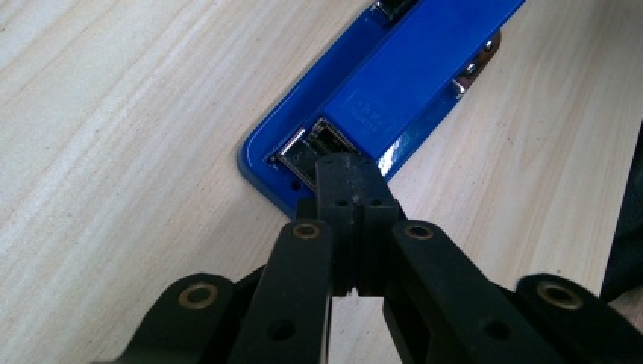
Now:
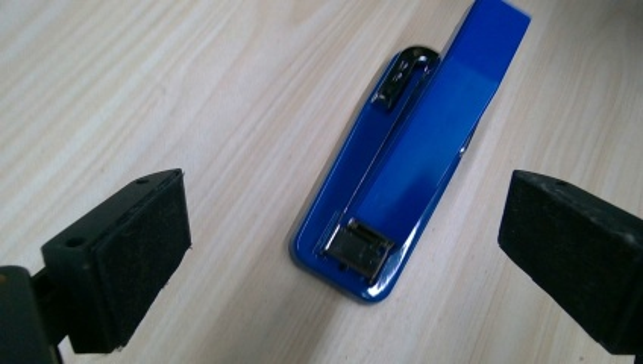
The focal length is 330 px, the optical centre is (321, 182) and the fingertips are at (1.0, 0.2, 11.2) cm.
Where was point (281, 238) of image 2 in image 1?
[232, 143]
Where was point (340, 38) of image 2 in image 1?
out of view
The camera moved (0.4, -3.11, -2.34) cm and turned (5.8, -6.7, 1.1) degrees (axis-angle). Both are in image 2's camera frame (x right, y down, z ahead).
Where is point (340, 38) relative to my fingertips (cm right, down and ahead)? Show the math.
Same point in image 1: out of view, so can't triangulate
Estimated depth: about 18.7 cm
Right of the camera = (x - centre x) * depth / focal length = (340 - 321) * 18.7 / 330 = 1.1 cm
Down from the camera = (y - centre y) * depth / focal length = (38 - 182) * 18.7 / 330 = -8.2 cm
From the fingertips = (right, down, depth) - fingertips = (1.1, -8.2, 18.7) - (1.0, 0.2, 11.2) = (0.1, -8.4, 7.5) cm
Between the fingers? no
